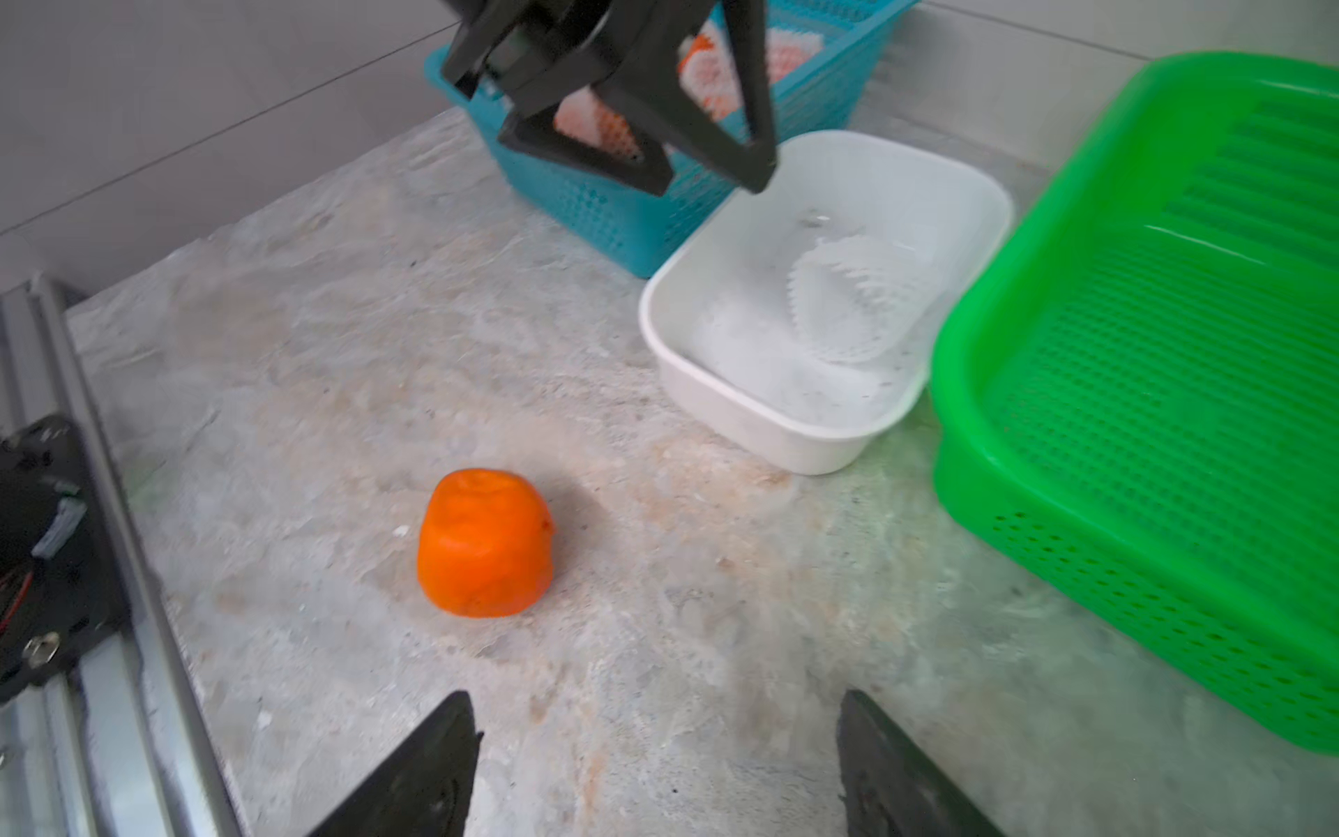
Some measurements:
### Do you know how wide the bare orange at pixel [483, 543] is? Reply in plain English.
Best guess: 6.3 cm.

